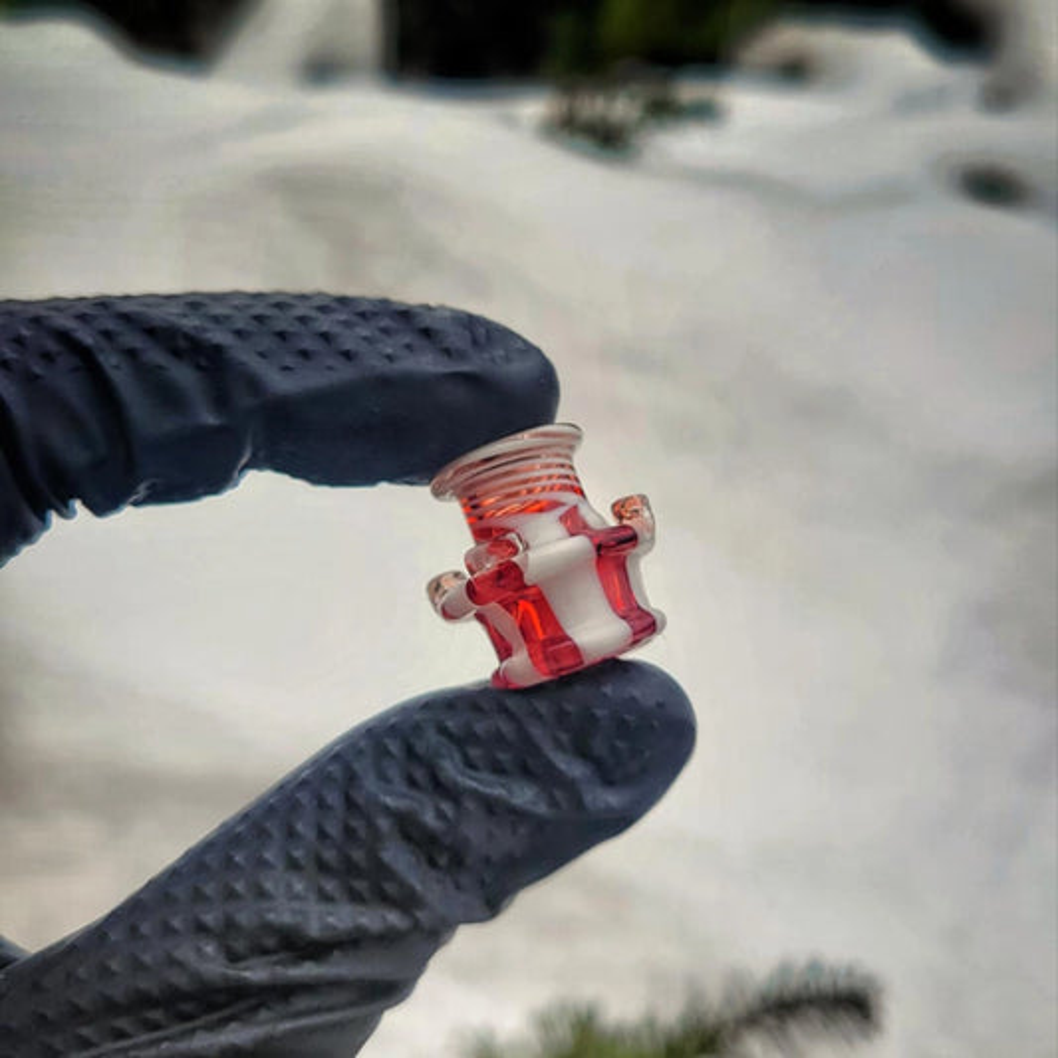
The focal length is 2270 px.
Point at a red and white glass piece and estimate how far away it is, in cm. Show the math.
Location: (544, 558)
Endpoints: (497, 441), (586, 665)
Apparent span = √((586 − 497)² + (665 − 441)²) = 241 px
Actual span ≈ 2.6 cm
Depth = focal length × actual span / apparent span = 2270 × 2.6 / 241 = 24.5 cm
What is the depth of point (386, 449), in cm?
24.1
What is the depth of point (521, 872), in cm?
24.8
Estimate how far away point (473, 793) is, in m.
0.244
